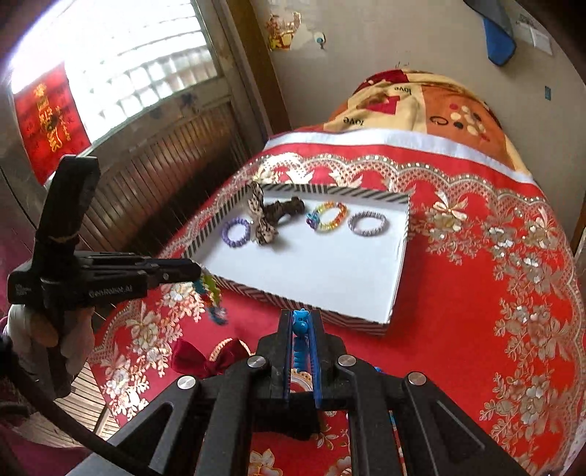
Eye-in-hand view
[INFO] depth to point <201, 322>: 301 mm
[INFO] camera depth of point <330, 155>: 469 mm
[INFO] point <305, 428> vs point <389, 96> closest: point <305, 428>
